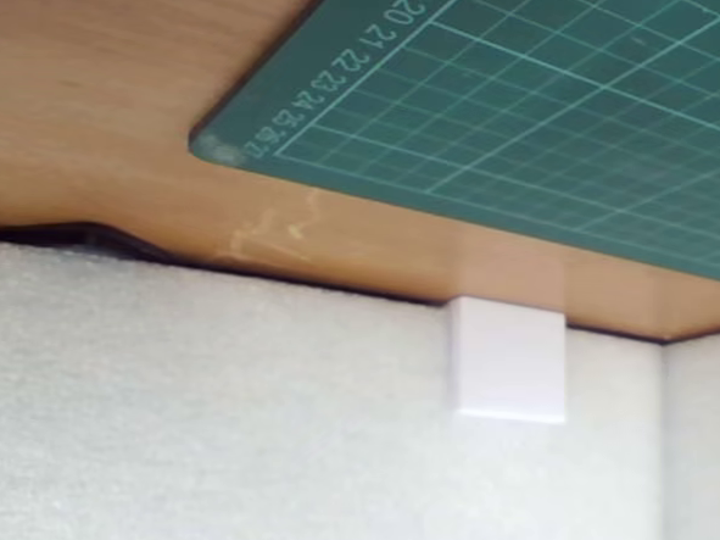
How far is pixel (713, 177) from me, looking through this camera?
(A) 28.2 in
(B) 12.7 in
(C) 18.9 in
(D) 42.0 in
B
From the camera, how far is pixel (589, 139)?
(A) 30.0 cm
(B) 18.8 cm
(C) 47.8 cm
A
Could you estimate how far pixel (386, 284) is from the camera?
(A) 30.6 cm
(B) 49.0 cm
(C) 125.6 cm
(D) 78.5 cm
B
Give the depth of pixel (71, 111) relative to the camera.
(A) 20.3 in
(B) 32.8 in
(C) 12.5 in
C
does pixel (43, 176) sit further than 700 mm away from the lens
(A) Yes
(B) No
B
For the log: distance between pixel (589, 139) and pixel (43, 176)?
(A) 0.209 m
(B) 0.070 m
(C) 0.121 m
A
